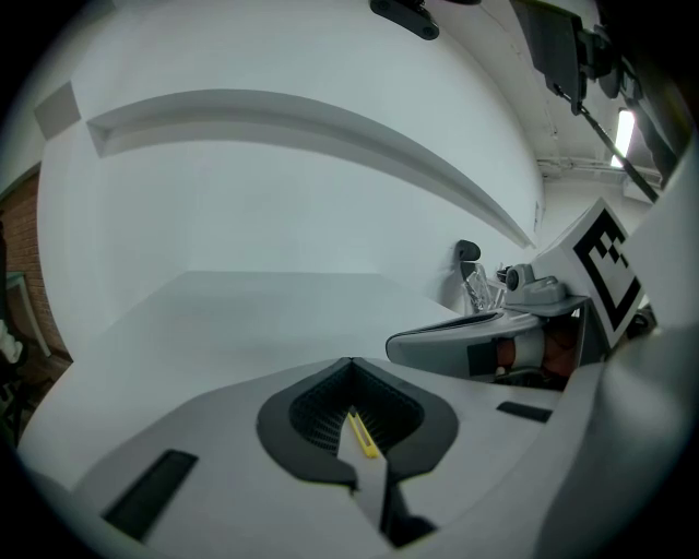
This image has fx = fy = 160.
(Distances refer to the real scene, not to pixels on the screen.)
* **pixel 474,293 ↔ pixel 366,229 distance:** 0.870 m.
* **foreground pick, pixel 366,229 vs pixel 322,203:** Pixel 322,203.
* **pixel 389,127 observed depth:** 0.572 m.
* **pixel 474,293 z distance from camera:** 0.982 m.
* **closer: pixel 495,248 or pixel 205,347:** Pixel 205,347.
* **pixel 400,144 camera depth:** 0.693 m.
